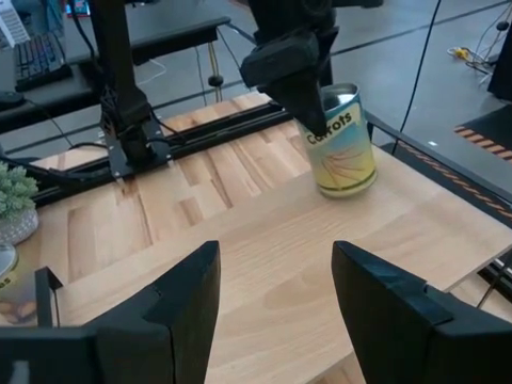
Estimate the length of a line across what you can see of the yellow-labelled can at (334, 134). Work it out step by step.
Physical size: about 11.8 cm
Opposite edges: (322, 88), (351, 194)
Apparent size = sqrt((351 - 322)^2 + (194 - 88)^2) = 110 px
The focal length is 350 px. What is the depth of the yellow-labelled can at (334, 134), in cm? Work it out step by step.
Distance from the camera = focal length * physical size / apparent size = 350 * 11.8 / 110 = 37.5 cm
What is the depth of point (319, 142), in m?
0.345
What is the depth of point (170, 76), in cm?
321.0
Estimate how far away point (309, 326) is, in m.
0.283
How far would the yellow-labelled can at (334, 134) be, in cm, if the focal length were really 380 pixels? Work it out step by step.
Distance from the camera = focal length * physical size / apparent size = 380 * 11.8 / 110 = 40.8 cm
